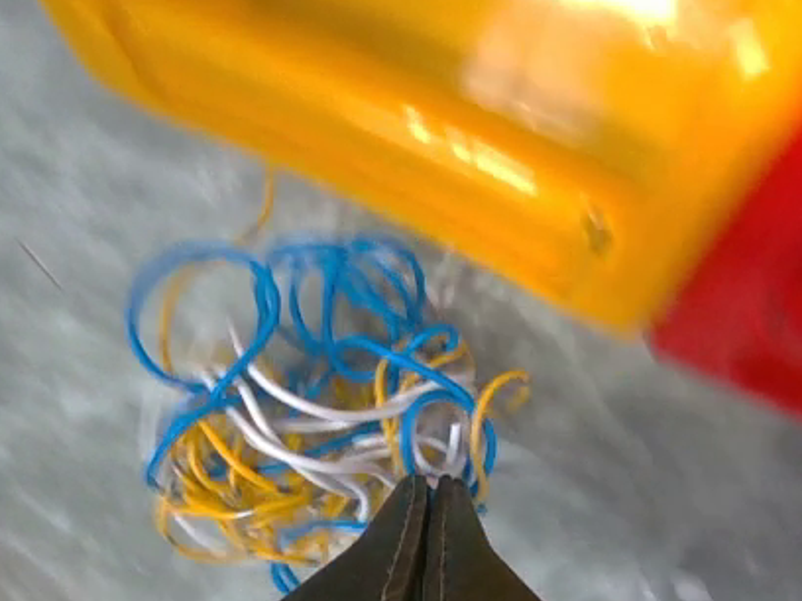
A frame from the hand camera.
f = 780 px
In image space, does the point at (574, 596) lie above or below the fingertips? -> Below
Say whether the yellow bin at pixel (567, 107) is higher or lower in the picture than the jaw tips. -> Higher
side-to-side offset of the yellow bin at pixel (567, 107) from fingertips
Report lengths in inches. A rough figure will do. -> Right by 1 inch
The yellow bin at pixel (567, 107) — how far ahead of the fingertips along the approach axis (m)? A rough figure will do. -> 0.07 metres
